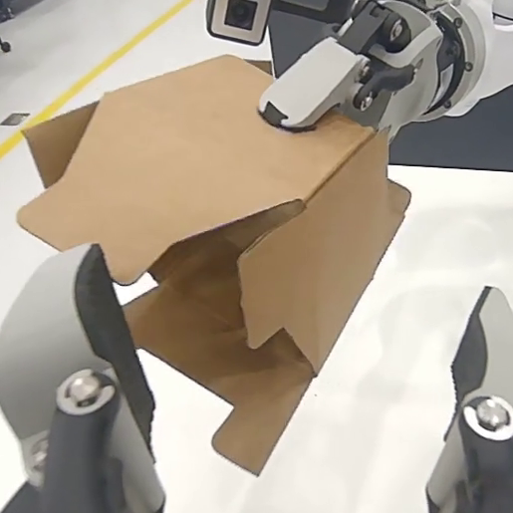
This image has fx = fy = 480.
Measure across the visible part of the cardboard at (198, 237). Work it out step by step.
Real size ≈ 14.5 cm
Edges: (27, 141), (345, 320)
Apparent size = √((345 − 27)² + (320 − 141)²) = 365 px
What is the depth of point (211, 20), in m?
0.269
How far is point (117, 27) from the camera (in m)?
3.150
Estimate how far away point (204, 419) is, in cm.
40.3
